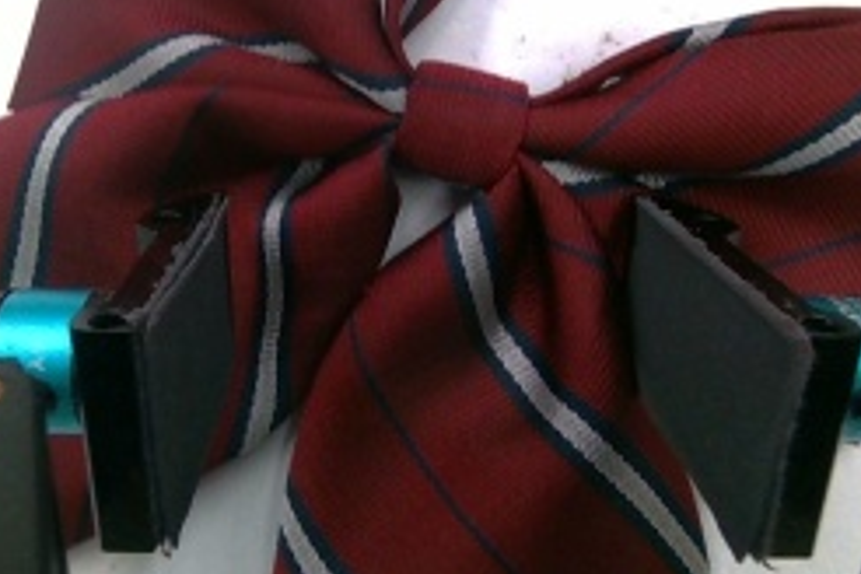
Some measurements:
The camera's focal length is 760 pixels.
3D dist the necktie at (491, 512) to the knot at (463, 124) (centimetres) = 5.0
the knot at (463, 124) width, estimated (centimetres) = 1.5
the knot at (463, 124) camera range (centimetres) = 9.7
